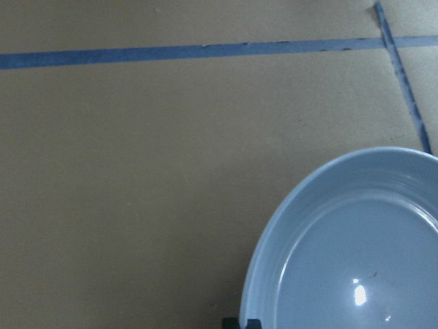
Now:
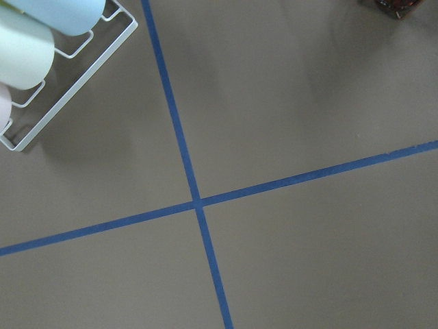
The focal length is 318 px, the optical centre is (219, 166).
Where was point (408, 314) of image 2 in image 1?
out of view
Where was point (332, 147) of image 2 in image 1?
[108, 19]
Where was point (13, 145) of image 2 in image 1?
out of view
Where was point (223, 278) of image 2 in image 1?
out of view
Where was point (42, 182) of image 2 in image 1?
out of view
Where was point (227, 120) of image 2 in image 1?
out of view
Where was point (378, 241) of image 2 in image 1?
[177, 192]
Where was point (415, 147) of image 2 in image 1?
[247, 45]
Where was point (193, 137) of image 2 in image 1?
out of view
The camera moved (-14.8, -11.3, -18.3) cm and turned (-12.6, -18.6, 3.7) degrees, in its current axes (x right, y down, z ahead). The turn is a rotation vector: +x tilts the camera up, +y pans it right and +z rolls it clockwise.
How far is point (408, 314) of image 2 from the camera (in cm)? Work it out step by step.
In image 1: out of view, so can't triangulate
Estimated depth ≈ 36.3 cm
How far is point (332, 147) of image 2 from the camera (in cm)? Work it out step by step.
In image 1: (108, 19)
Lens distortion: small
With the camera's turn undone = (108, 19) rotated by (12.6, 18.6, -3.7) degrees = (197, -58)
Disparity in y = -58 - 147 = -205 px
Pixels from centre = -58 - 166 = -224 px
Depth = (focal length × move down - pixels from centre × move ahead) / disparity = (318 × (-11.3) - (-224) × (-18.3)) / (-205) = (-3593.4 - 4099.2) / (-205) = -7692.6 / (-205) = 37.5 cm
